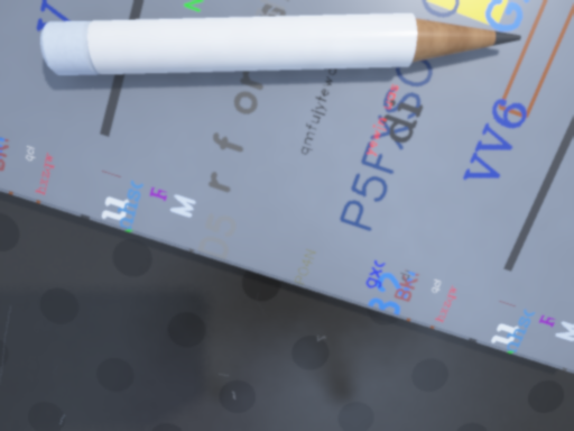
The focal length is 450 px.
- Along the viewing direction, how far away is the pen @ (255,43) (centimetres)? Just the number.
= 8.7
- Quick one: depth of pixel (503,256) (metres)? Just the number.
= 0.107
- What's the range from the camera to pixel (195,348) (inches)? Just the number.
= 4.8
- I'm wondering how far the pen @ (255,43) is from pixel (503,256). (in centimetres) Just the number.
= 7.5
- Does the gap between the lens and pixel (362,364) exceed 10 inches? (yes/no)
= no
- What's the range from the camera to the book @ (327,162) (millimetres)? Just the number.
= 102
